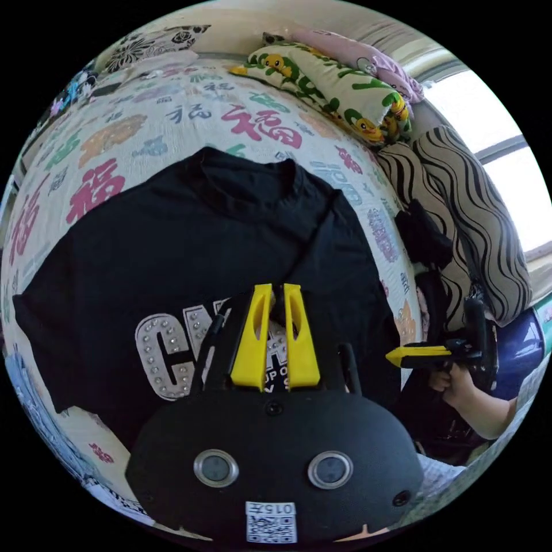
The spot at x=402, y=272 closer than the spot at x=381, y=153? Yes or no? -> yes
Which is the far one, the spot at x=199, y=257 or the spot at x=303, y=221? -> the spot at x=303, y=221
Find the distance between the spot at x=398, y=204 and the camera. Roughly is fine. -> 59 centimeters
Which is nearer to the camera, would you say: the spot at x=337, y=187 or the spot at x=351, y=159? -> the spot at x=337, y=187
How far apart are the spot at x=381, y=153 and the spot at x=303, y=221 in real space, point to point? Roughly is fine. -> 83 centimeters
